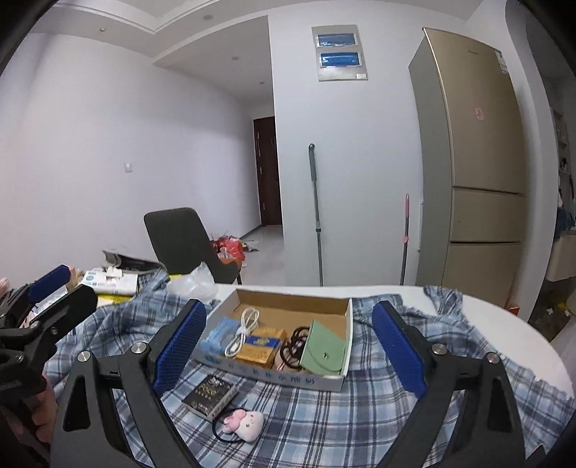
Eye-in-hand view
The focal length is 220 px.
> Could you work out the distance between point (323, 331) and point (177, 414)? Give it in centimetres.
25 cm
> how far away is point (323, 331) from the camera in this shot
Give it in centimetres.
31 cm
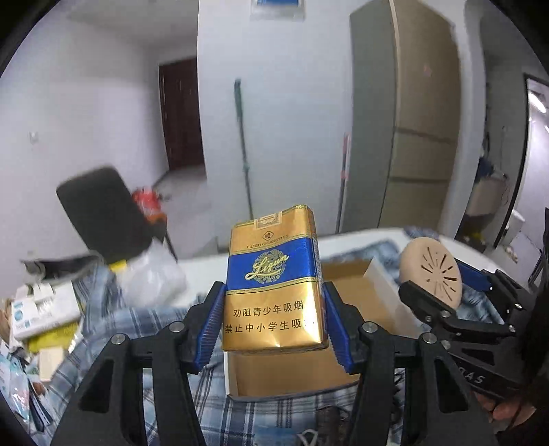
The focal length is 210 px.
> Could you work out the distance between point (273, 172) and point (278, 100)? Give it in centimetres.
45 cm
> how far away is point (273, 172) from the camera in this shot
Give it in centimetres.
129 cm
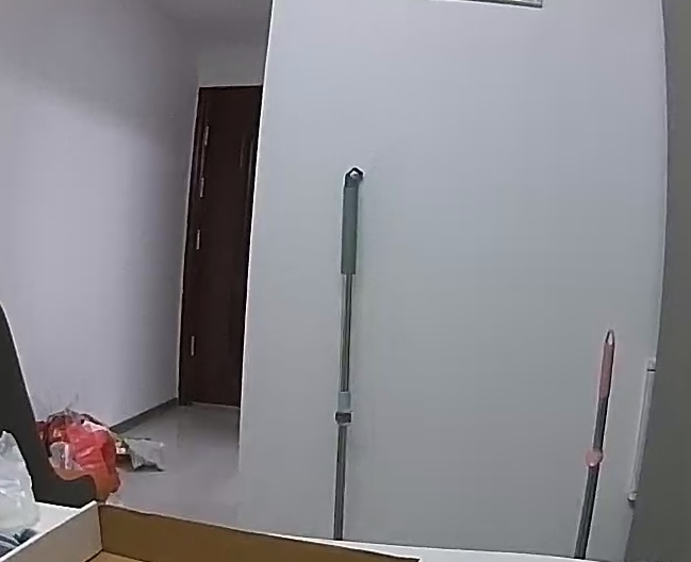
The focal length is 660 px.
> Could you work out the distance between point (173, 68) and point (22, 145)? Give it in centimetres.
162 cm
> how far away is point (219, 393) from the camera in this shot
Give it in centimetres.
423 cm
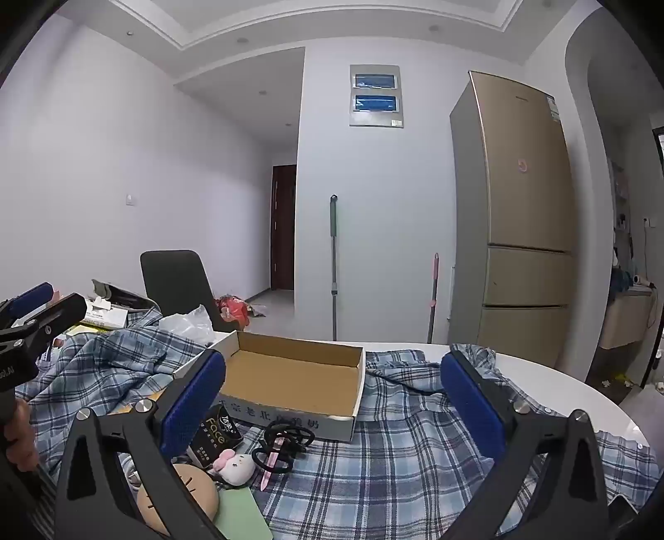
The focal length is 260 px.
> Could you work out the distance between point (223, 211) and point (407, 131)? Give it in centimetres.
231 cm
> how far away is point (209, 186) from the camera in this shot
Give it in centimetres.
244 cm
